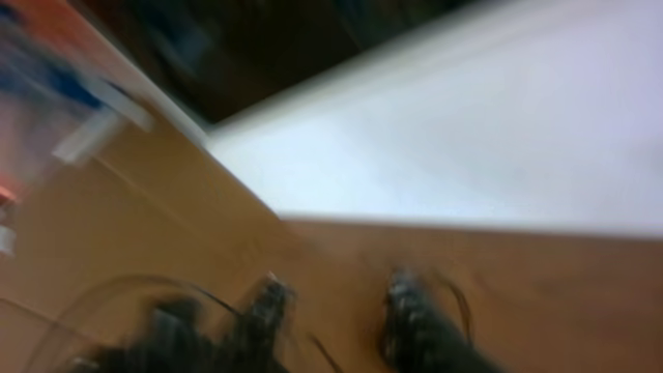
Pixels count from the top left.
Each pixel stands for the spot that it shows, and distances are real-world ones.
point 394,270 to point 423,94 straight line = 39.1 centimetres
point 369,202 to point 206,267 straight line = 61.4 centimetres
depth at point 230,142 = 95.9 centimetres
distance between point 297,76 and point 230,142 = 32.7 centimetres
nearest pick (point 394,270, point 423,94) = point 423,94
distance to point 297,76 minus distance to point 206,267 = -36.1 centimetres
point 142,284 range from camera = 98.2 centimetres
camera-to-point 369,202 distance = 82.7 centimetres
